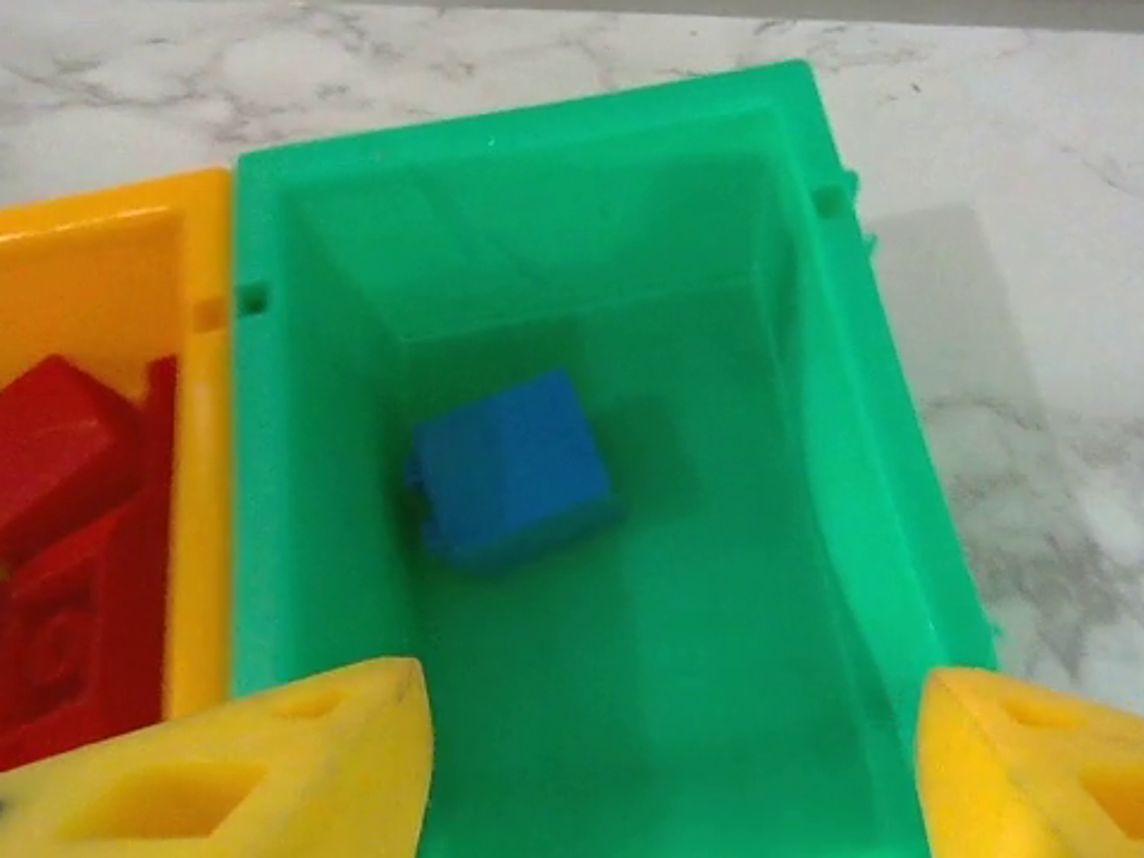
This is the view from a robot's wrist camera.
Horizontal move in the image needed to bring the yellow bin at 110,282 to the green bin at 678,701: right.
Seen from the camera, the offset of the green bin at 678,701 from the red lego at 41,456 is 5.8 inches right, 2.3 inches down and 0.1 inches forward.
the on-screen vertical direction for getting the green bin at 678,701 to the yellow bin at 110,282 is up
